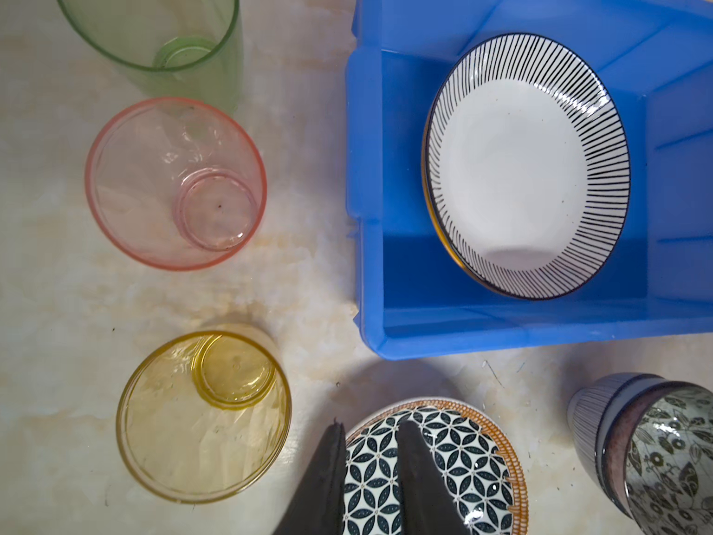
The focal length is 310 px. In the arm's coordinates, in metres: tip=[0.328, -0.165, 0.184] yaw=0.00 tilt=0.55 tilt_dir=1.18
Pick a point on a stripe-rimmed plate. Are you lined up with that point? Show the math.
Stripe-rimmed plate: at (526, 155)
Going straight down, the gripper lands at: (318, 340)
Error right in the picture ≈ 0.201 m
Error up in the picture ≈ 0.161 m
Picture right, in the arm's axes = (cos(yaw), sin(yaw)) = (cos(0.00), sin(0.00)) = (1.000, 0.000)
Picture up, in the arm's axes = (-sin(yaw), cos(yaw)) = (0.000, 1.000)
Move = error right · picture right + error up · picture up = 0.201 · (1.000, 0.000) + 0.161 · (0.000, 1.000) = (0.201, 0.161) m
New position = tip + move = (0.328, -0.165) + (0.201, 0.161) = (0.529, -0.004) m
Length of the move = √(0.201² + 0.161²) = 0.258 m
Lined up (within 0.02 m)? 0.258 ≥ 0.02, so no
